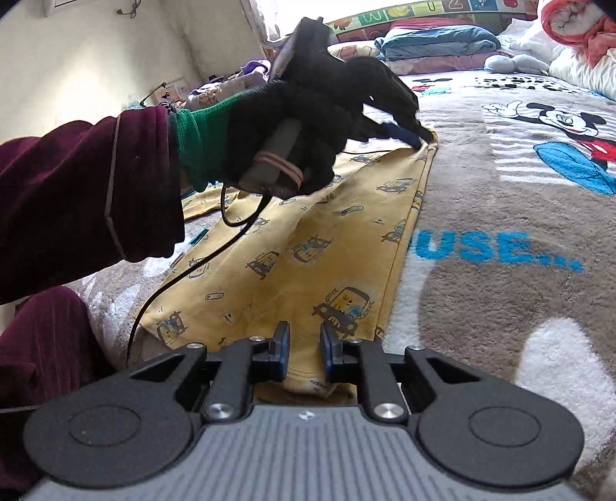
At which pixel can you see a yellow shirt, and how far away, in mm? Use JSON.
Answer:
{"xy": [308, 270], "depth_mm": 202}

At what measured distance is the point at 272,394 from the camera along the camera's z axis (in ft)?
0.468

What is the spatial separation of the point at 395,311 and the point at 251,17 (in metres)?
2.043

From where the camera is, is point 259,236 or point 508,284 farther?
point 259,236

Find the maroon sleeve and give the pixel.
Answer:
[77,193]

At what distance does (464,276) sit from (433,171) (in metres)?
0.149

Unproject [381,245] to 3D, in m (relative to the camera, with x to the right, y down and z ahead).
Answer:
(0.052, -0.009, 0.187)

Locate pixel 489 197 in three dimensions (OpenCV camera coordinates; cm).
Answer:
(15.1, -5.0, 19.4)

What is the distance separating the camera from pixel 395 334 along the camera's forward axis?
0.145m

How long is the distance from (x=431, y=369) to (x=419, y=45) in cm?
138.1

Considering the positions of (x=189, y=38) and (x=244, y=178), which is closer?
(x=244, y=178)

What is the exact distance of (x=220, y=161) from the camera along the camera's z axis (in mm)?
202

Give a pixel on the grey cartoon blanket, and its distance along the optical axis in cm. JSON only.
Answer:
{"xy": [501, 328], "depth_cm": 11.8}

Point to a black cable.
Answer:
[185, 274]

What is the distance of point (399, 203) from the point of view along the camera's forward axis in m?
0.215

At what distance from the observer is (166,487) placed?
1.30 inches

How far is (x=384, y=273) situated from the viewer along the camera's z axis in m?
0.168

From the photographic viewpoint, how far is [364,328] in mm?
148

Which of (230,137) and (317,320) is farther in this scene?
(230,137)

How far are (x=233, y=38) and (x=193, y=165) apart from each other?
2222 mm

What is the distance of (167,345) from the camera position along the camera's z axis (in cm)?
20.2
